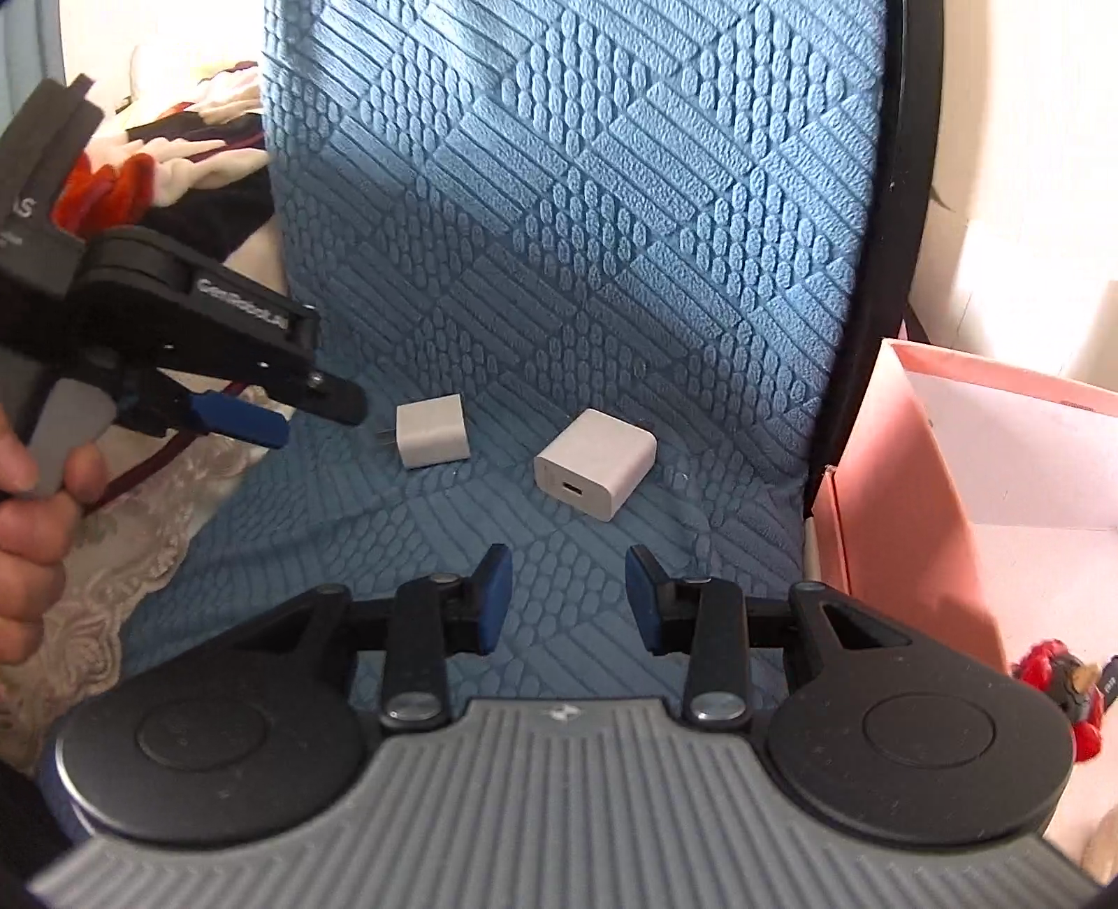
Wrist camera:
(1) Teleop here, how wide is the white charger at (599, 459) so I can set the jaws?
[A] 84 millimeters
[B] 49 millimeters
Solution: [B]
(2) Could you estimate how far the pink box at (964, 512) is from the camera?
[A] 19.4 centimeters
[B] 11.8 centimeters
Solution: [B]
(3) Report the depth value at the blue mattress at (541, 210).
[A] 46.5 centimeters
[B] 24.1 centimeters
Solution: [B]
